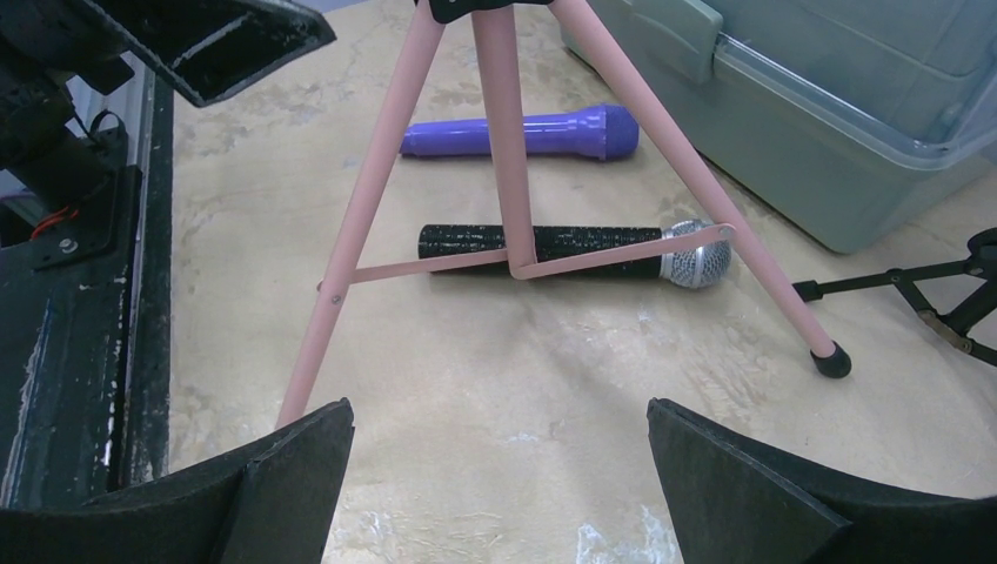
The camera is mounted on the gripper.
Question: Mirror this picture across its horizontal midline: is the black silver-headed microphone located at (694, 269) now left or right of centre?
a: right b: left
Answer: a

Question: In pixel coordinates where y counts downward from the top row, which of the black silver-headed microphone located at (694, 269) or the purple microphone located at (593, 132) has the larger y value?
a: the purple microphone b: the black silver-headed microphone
Answer: b

